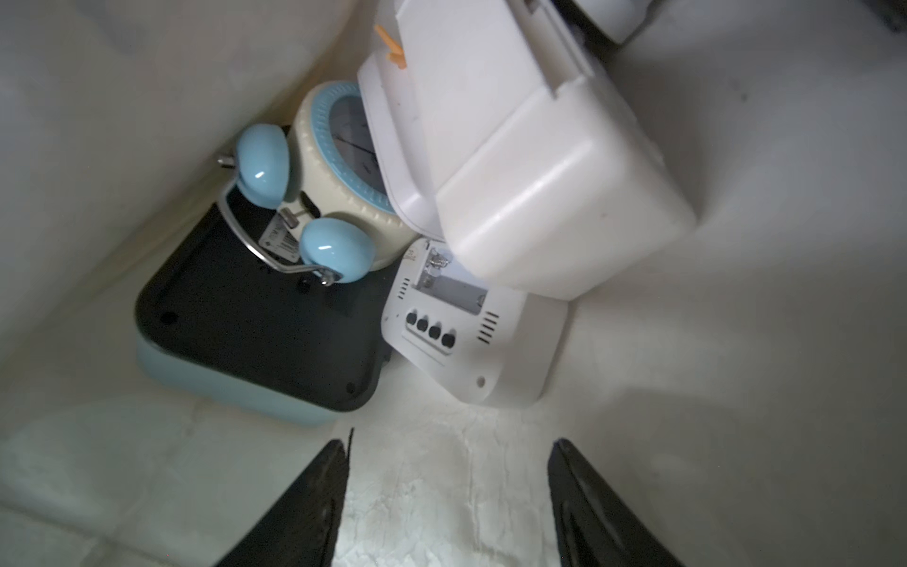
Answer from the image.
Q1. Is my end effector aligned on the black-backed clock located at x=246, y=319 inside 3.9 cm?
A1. no

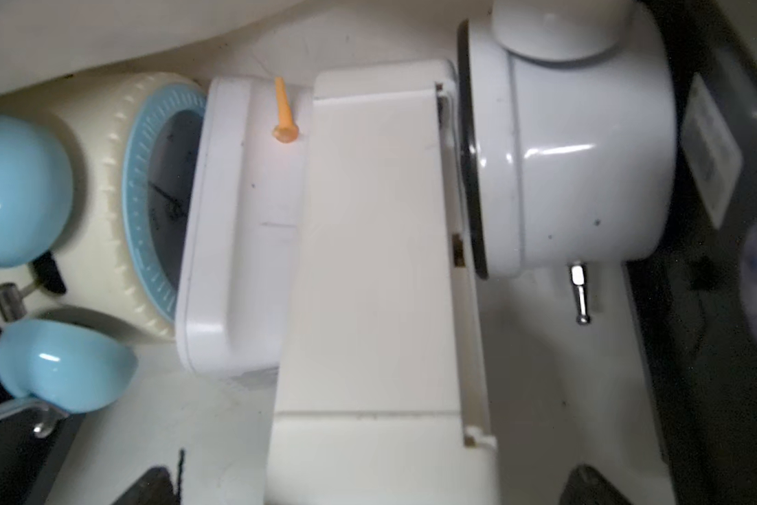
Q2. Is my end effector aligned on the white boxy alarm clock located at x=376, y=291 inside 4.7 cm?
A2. yes

